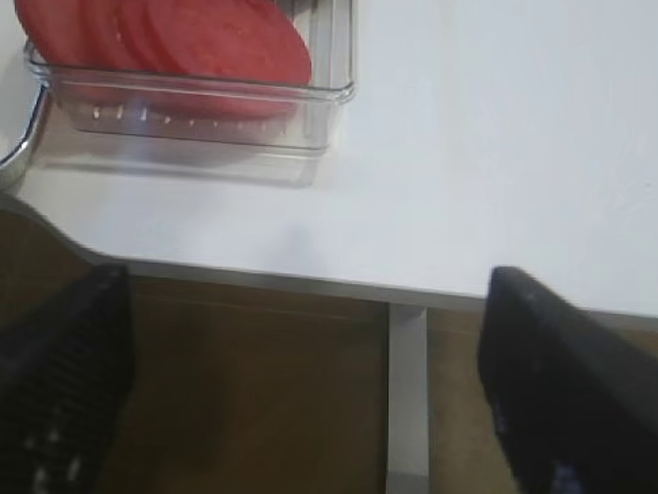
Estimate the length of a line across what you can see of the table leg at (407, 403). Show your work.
Actual size ≈ 6.8 cm
Edge pixels: (387, 403), (428, 403)
Apparent size = 428 - 387 = 41 px
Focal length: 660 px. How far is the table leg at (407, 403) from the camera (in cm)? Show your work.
Distance from the camera = focal length · actual size / apparent size = 660 · 6.8 / 41 = 109.5 cm
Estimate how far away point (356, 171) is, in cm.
30.7
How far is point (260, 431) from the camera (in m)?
1.07
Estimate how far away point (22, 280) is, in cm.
116.6
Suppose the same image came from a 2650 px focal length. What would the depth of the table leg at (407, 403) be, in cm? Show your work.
Distance from the camera = focal length · actual size / apparent size = 2650 · 6.8 / 41 = 439.5 cm
